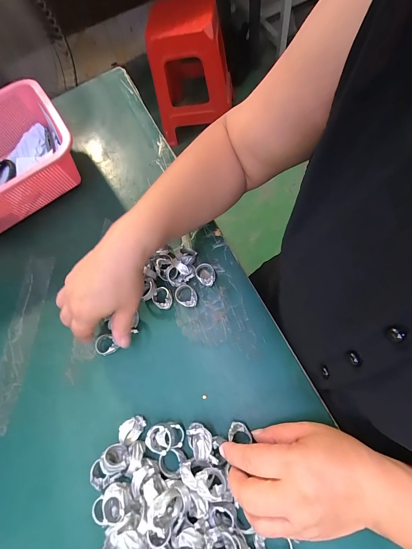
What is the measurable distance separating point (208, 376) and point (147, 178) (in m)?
0.319

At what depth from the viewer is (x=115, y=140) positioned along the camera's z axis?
18.03 inches

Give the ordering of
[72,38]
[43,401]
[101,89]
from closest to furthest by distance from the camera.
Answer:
[43,401], [101,89], [72,38]

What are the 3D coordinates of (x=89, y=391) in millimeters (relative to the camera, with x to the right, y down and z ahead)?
(-142, 142, 315)

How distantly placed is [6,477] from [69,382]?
4.56 inches

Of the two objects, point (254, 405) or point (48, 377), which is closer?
point (254, 405)

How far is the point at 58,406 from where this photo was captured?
0.316 meters

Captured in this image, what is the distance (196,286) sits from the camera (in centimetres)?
33.8

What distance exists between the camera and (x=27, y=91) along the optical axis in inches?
16.54

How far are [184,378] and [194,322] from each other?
65 millimetres

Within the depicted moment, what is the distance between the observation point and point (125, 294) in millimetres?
258

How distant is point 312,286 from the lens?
0.227m

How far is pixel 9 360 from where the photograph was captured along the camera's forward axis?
343 mm

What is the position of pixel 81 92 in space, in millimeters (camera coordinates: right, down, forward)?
(-246, -362, 515)

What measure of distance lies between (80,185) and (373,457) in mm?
508

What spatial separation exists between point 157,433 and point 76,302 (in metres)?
0.158

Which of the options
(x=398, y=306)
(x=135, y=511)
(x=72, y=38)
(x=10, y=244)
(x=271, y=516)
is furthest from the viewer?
(x=72, y=38)

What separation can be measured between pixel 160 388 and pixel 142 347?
0.052 metres

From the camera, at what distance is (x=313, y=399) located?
26.7 centimetres

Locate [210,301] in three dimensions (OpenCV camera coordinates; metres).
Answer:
(0.006, 0.033, 0.327)

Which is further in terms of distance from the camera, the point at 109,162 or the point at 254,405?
the point at 109,162

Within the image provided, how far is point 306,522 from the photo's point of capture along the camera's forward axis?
0.612 ft

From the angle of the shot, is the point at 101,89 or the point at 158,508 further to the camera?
the point at 101,89
